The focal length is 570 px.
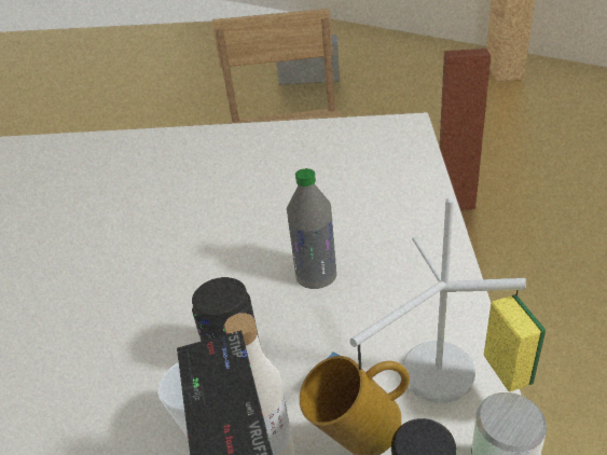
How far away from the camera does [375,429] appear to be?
621 mm

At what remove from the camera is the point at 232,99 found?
2220 millimetres

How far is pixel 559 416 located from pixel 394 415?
119.5 centimetres

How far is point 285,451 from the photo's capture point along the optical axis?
0.68 metres

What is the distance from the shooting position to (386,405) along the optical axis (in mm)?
635

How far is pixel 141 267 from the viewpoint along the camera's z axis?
104.3 cm

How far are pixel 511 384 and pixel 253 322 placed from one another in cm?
32.0

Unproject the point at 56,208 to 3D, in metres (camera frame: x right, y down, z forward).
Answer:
(-0.498, -0.038, 1.226)

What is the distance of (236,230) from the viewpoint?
43.57 inches

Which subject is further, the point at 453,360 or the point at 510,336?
the point at 453,360

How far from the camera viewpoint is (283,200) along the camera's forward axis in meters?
1.18

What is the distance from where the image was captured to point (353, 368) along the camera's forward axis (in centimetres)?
64.9

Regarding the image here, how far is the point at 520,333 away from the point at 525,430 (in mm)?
102

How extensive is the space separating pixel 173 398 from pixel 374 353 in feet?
0.92

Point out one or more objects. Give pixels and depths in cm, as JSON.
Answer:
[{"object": "mug", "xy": [366, 414], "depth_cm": 60.4}, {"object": "sponge", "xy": [513, 342], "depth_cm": 62.8}, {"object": "bottle", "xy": [312, 233], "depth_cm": 88.4}, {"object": "can", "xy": [507, 441], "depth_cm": 57.5}]

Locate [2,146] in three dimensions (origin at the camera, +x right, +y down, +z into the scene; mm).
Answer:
(-725, -197, 1478)

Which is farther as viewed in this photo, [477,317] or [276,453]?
[477,317]
